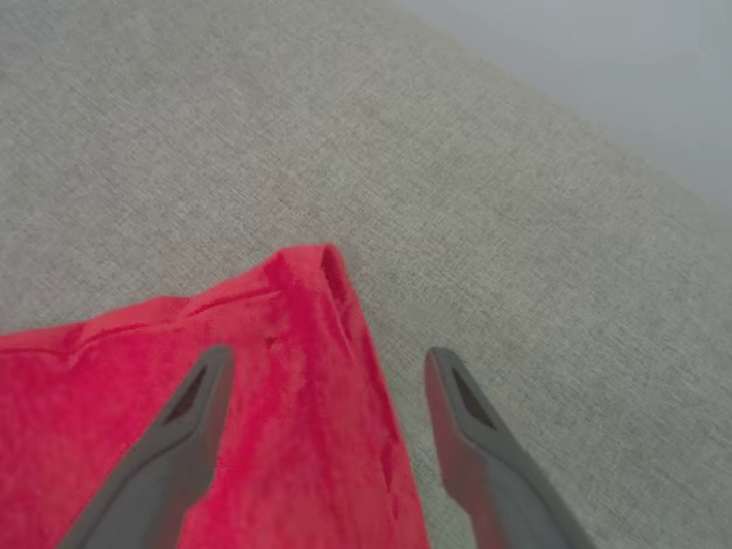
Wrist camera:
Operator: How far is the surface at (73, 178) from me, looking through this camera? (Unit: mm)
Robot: 193 millimetres or so.
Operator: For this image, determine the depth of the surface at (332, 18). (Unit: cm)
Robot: Its depth is about 25.2 centimetres.
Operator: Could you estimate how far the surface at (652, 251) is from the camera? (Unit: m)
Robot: 0.219 metres.
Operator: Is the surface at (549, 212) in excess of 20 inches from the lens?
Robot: no
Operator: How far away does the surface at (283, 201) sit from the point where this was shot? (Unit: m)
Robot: About 0.200 metres from the camera.
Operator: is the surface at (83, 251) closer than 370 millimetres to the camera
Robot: yes
